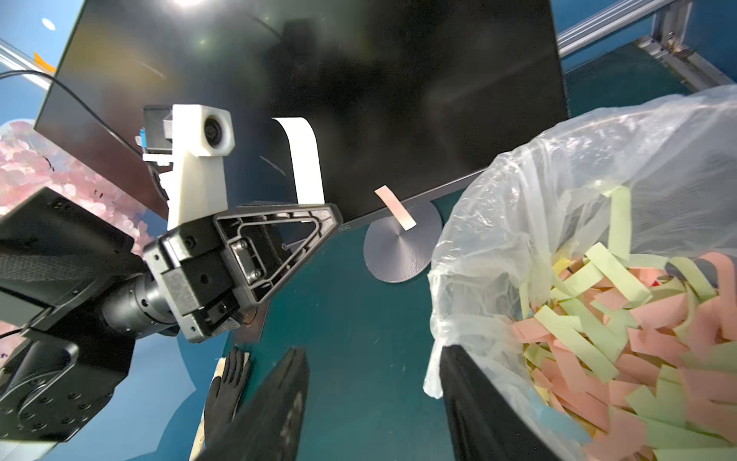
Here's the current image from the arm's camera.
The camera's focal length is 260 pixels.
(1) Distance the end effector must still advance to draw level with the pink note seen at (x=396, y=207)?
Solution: about 27.1 centimetres
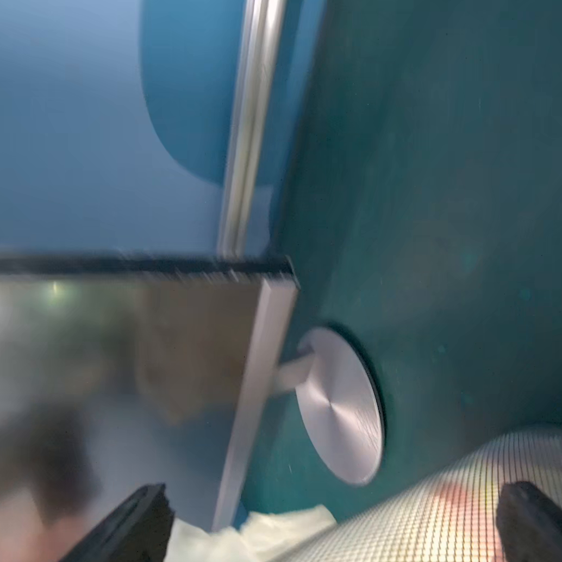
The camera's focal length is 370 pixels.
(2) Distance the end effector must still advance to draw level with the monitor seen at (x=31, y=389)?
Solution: about 6.9 centimetres
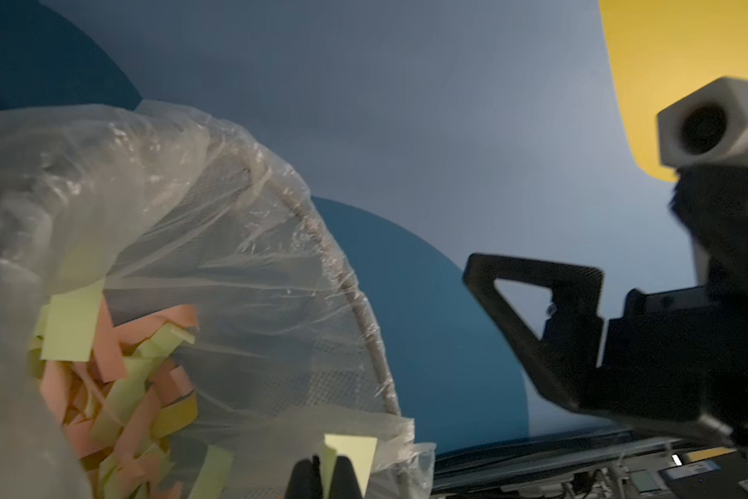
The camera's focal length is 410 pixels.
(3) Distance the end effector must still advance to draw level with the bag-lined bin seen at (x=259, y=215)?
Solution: about 14.3 centimetres
